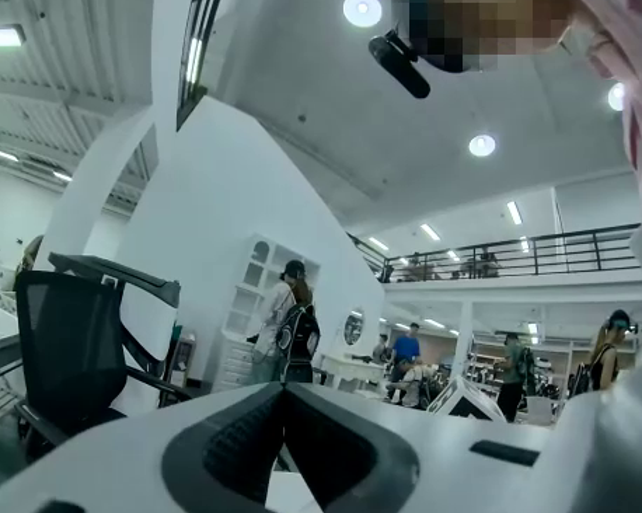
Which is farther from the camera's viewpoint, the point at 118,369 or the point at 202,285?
the point at 202,285

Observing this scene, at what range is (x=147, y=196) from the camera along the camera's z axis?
181.0cm

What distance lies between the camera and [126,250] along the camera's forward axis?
161.2 centimetres

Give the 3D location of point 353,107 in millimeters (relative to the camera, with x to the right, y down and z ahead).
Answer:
(889, -3564, 4645)

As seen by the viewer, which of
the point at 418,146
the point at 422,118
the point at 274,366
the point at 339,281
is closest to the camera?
the point at 274,366

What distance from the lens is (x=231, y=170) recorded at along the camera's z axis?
95.33 inches

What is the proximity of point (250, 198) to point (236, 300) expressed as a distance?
1281 mm

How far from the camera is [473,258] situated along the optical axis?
4839 mm

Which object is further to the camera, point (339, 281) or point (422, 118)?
point (422, 118)

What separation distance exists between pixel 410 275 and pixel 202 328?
5.57 meters

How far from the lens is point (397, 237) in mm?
7506

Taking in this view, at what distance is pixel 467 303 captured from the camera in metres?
4.14

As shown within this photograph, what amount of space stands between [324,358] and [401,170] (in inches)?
220.44

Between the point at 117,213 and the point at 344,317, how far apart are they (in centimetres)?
494.9

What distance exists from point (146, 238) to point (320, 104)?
4.99 m

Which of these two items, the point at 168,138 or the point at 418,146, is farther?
the point at 418,146

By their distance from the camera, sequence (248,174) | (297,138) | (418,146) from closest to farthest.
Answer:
(248,174) < (418,146) < (297,138)

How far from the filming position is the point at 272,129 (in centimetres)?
564.1

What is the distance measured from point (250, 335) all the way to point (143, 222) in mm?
1706

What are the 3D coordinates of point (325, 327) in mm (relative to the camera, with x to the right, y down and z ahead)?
(87, 996, 2897)

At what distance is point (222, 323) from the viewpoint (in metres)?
1.97

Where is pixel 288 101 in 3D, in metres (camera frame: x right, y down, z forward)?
(-0.685, -3.957, 4.772)

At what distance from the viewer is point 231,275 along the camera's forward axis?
222.6 cm
